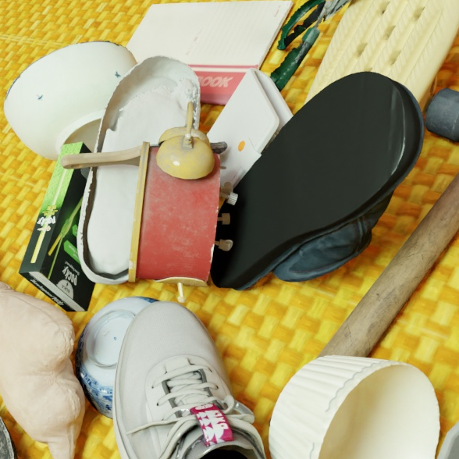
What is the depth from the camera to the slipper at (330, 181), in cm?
55.2
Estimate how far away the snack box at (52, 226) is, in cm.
70.9
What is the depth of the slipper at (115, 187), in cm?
70.6
